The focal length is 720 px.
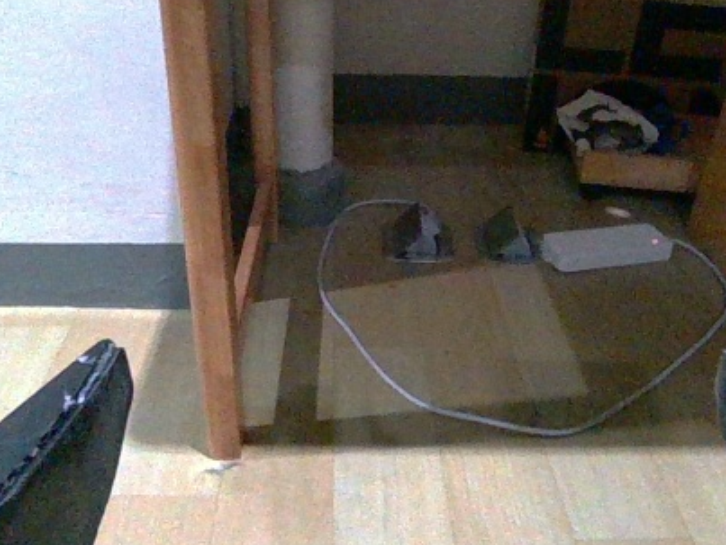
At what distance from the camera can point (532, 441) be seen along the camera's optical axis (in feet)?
2.691

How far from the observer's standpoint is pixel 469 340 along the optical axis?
0.944m

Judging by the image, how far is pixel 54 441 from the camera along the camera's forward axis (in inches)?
3.17

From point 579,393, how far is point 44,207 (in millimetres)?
742

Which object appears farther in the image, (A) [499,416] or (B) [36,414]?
(A) [499,416]

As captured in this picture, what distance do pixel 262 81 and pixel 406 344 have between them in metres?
0.415

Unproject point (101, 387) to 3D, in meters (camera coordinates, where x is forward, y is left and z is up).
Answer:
(0.091, 0.033, -0.014)

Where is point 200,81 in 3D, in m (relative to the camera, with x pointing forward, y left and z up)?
(0.554, 0.127, 0.150)

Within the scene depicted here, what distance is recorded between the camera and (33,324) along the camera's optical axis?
0.968 meters

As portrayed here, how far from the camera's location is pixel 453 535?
724 mm

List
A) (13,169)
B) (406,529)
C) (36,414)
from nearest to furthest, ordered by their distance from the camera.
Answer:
(36,414) → (406,529) → (13,169)

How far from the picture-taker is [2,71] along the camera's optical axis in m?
0.864

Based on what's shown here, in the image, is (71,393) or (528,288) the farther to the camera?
(528,288)

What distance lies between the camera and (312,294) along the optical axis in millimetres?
1010

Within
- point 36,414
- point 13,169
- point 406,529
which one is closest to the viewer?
point 36,414

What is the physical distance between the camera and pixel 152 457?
31.14 inches

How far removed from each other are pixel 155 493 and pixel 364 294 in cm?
38.8

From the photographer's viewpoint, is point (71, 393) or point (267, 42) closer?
point (71, 393)

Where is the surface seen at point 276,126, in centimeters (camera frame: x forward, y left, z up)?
(108.1, 13.1, 22.2)

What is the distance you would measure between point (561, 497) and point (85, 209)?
700 mm

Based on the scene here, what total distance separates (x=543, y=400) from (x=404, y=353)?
0.586ft

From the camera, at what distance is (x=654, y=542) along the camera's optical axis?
71.7cm

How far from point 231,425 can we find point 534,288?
0.481 metres
